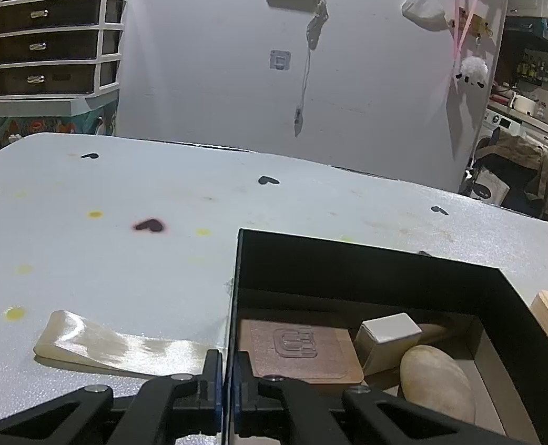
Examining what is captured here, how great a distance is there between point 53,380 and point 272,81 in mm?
1055

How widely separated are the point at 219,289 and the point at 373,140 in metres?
0.989

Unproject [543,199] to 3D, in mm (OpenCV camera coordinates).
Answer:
(922, -108, 1109)

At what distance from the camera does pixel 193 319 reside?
0.259 metres

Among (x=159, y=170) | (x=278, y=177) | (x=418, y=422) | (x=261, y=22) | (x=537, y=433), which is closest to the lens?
(x=418, y=422)

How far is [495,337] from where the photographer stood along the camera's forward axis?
24.7 centimetres

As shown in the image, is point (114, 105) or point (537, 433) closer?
point (537, 433)

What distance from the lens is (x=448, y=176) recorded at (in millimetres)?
1207

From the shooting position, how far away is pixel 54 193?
392 mm

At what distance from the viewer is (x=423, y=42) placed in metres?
1.029

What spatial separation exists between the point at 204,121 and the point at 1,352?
1036 millimetres

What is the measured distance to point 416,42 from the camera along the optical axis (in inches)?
40.57

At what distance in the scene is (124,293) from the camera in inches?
10.54

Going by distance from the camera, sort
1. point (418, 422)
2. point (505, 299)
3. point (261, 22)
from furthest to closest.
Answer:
point (261, 22)
point (505, 299)
point (418, 422)

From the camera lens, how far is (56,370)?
191mm

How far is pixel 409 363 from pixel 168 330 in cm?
15.6

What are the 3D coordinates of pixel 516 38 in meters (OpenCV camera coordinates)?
(2.098, -1.618, 2.624)

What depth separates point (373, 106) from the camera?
1125 millimetres

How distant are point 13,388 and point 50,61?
37.11 inches

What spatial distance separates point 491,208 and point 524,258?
0.178 m

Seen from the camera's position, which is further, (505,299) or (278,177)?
(278,177)

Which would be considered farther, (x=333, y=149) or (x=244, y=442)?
(x=333, y=149)

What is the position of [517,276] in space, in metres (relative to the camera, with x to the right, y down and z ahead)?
(0.302, 0.056, 0.414)
